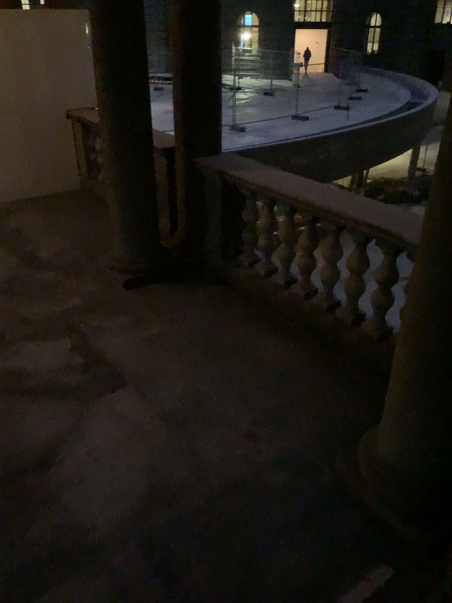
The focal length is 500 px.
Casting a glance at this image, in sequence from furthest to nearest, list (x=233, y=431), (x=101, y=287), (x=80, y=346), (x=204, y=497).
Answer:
(x=101, y=287), (x=80, y=346), (x=233, y=431), (x=204, y=497)

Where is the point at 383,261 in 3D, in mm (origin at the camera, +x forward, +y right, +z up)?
(3182, 1012, 213)

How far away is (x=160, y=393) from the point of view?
121 inches

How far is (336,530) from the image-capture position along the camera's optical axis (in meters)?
2.24

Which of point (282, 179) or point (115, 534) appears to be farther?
point (282, 179)

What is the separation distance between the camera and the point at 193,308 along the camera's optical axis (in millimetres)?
3975

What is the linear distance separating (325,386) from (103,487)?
1448mm

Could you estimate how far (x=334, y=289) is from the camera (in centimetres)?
350

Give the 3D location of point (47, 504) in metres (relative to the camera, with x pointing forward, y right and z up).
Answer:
(2.36, -0.84, -0.99)

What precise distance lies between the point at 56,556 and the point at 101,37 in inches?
127

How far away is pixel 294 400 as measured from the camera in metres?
3.02

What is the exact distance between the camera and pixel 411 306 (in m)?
1.92

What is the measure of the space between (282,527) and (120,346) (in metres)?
1.75

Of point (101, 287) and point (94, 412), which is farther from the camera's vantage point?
point (101, 287)

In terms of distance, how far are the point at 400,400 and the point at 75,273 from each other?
10.7 feet

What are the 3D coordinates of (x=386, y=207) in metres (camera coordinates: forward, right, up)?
(3.02, 0.97, 0.53)

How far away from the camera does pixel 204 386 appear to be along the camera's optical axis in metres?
3.15

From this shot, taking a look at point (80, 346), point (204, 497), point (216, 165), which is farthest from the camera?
point (216, 165)

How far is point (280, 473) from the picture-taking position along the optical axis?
252cm

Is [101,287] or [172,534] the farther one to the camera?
[101,287]

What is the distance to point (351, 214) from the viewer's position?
301cm

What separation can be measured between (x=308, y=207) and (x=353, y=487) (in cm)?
177

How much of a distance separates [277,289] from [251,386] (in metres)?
1.00
